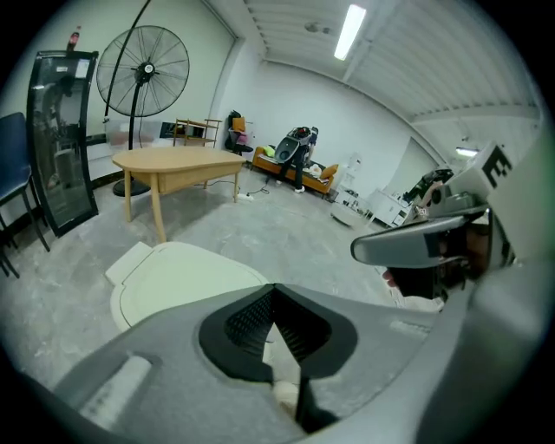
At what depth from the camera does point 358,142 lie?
99.90 inches

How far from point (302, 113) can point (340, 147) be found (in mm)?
1194

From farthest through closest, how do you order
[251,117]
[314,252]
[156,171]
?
[251,117]
[314,252]
[156,171]

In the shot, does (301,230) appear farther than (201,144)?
No

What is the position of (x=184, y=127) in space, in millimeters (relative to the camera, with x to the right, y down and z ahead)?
(-1397, -1453, 1545)

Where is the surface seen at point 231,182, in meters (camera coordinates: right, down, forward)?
(-0.605, -0.543, 1.753)

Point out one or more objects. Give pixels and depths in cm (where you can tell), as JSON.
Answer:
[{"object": "tall floor fan", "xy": [143, 62]}, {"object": "black glass cabinet", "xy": [62, 130]}, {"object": "bin", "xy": [182, 278]}, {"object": "wooden table", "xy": [173, 159], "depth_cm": 52.5}]

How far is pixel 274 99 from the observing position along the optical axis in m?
2.36

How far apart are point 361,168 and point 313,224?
2.50 meters

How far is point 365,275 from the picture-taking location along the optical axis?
3.358ft

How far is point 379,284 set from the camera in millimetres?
961

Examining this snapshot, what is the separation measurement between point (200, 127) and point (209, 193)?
1796 mm

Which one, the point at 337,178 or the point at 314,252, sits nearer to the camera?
the point at 314,252

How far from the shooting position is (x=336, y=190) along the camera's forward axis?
3.01 metres

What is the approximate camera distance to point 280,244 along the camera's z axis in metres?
1.01

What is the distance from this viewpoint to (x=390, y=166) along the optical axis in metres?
2.61

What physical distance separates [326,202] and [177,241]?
2666 millimetres

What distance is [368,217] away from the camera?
3123mm
